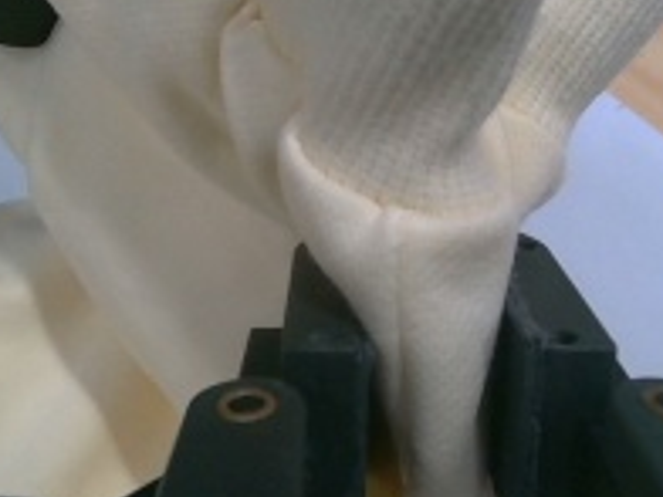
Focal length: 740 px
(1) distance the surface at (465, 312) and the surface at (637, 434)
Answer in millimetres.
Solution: Roughly 22 millimetres.
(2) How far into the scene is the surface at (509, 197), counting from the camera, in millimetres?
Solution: It's about 82 millimetres away.
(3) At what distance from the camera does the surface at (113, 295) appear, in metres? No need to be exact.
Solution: Around 0.15 metres.
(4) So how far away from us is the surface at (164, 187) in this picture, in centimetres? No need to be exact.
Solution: Depth: 12 centimetres.
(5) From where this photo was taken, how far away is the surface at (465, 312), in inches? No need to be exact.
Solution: It's 3 inches away.
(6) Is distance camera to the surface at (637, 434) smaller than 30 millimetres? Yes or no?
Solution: no
